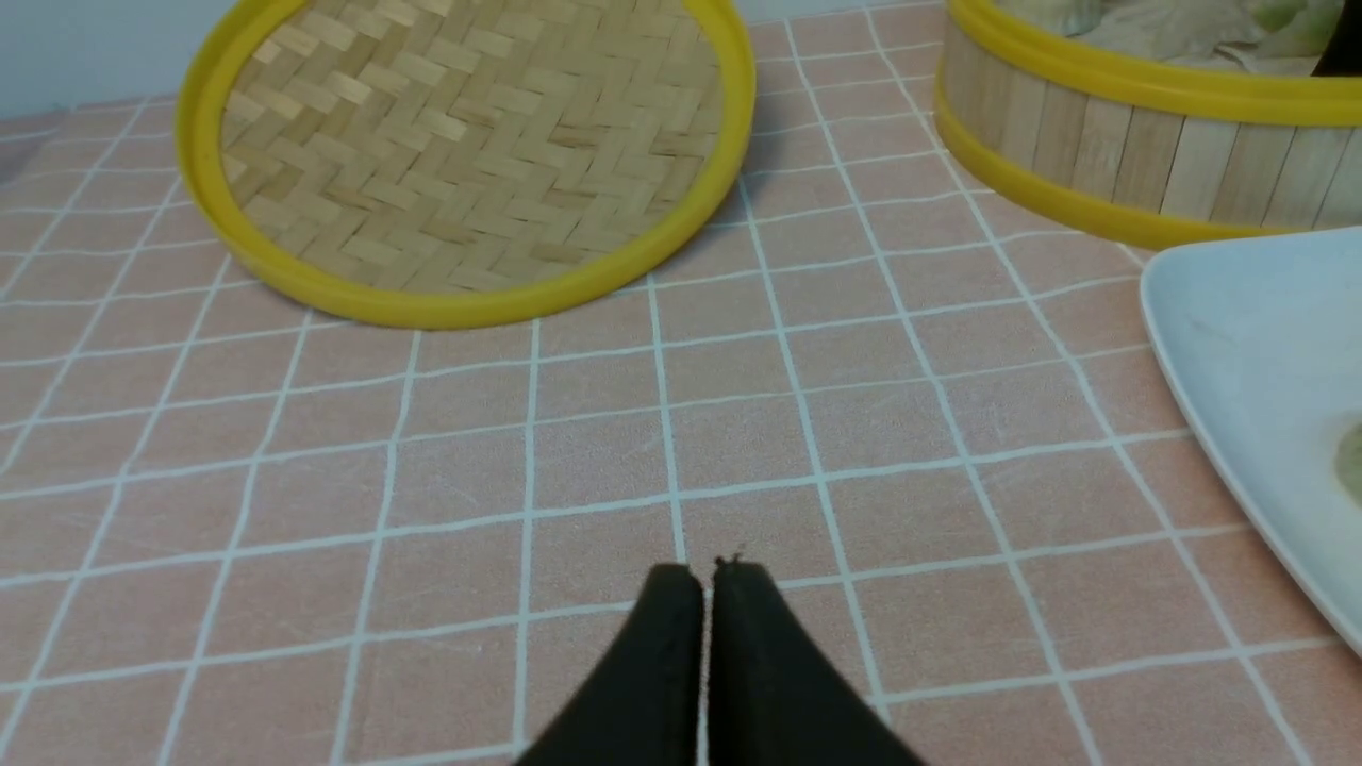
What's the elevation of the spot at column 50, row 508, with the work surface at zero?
0.0 centimetres
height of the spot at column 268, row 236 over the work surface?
2.3 centimetres
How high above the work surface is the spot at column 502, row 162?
3.0 centimetres
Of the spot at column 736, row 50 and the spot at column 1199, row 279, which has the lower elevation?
the spot at column 1199, row 279
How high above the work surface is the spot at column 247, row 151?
4.1 centimetres
